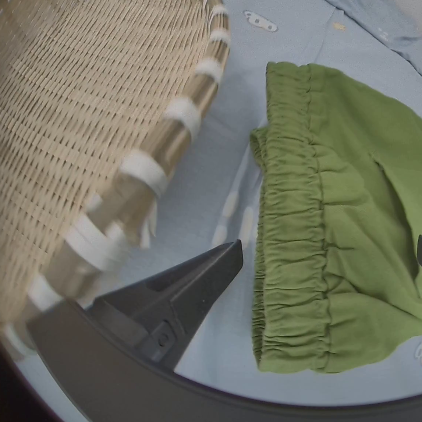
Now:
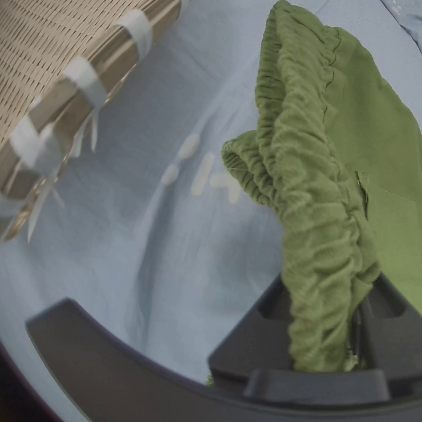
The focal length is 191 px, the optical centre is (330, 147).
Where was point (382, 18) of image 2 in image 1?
[373, 48]
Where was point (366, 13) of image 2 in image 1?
[358, 47]
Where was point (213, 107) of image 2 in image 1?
[248, 165]
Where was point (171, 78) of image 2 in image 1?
[204, 144]
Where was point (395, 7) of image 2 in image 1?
[382, 34]
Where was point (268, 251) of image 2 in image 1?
hidden
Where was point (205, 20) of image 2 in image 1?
[222, 84]
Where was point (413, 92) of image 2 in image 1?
[419, 110]
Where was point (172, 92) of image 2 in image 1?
[207, 156]
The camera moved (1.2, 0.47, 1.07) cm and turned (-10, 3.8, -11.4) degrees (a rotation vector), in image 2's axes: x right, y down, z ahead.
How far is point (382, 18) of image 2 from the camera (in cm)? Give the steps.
In image 1: (373, 48)
Lens distortion: too large to triangulate
Estimated depth ≈ 35.3 cm
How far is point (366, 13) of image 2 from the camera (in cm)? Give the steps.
In image 1: (358, 47)
Lens distortion: too large to triangulate
Estimated depth ≈ 30.7 cm
